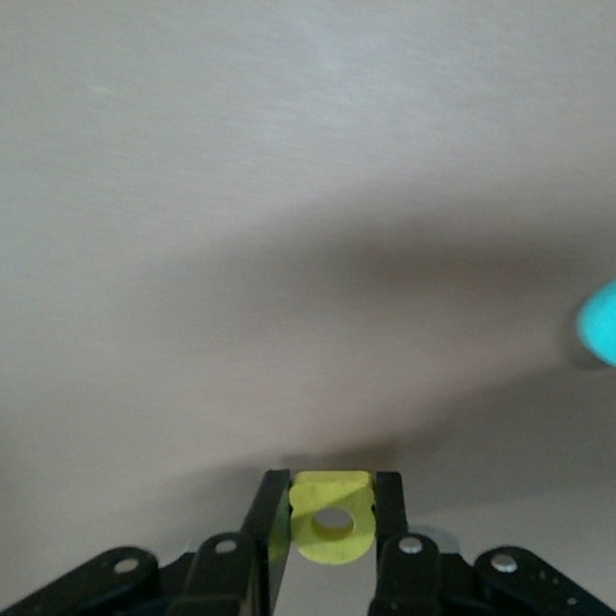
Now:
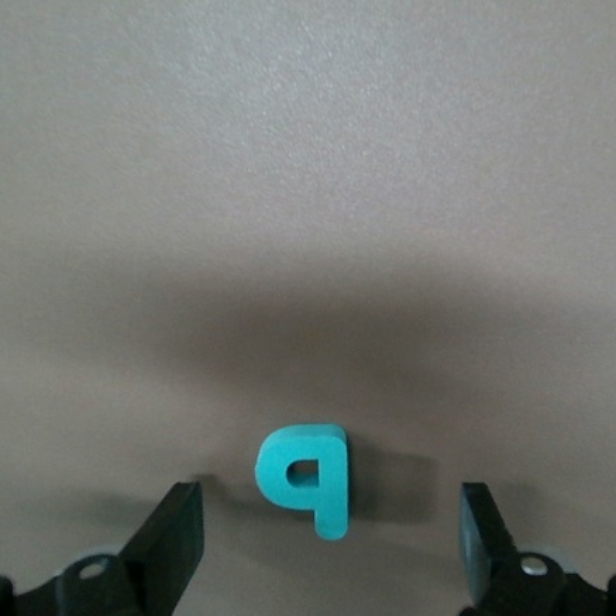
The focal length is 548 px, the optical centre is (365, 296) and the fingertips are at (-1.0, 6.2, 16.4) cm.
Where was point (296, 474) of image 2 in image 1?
out of view
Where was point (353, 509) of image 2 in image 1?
out of view
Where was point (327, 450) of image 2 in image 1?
out of view
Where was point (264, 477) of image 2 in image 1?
[605, 348]
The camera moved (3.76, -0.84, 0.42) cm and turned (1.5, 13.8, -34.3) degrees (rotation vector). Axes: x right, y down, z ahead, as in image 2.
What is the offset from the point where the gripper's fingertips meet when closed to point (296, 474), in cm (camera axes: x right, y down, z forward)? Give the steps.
In image 1: out of view, so can't triangulate
Depth by eye: about 15.5 cm
Right of the camera = (x - centre x) * depth / focal length = (296 - 365) * 15.5 / 548 = -2.0 cm
Down from the camera = (y - centre y) * depth / focal length = (474 - 296) * 15.5 / 548 = 5.0 cm
Offset = (right, down, depth) - fingertips = (-2.0, 5.0, 15.5) - (-1.0, 6.2, 16.4) = (-1.0, -1.2, -0.9) cm
Is that point where the fingertips would close? maybe
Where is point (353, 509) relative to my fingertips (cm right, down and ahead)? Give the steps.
In image 1: out of view, so can't triangulate
Depth by eye: about 16.0 cm
Right of the camera = (x - centre x) * depth / focal length = (353 - 365) * 16.0 / 548 = -0.4 cm
Down from the camera = (y - centre y) * depth / focal length = (509 - 296) * 16.0 / 548 = 6.2 cm
Offset = (right, down, depth) - fingertips = (-0.4, 6.2, 16.0) - (-1.0, 6.2, 16.4) = (0.6, 0.0, -0.4) cm
Is that point where the fingertips would close? yes
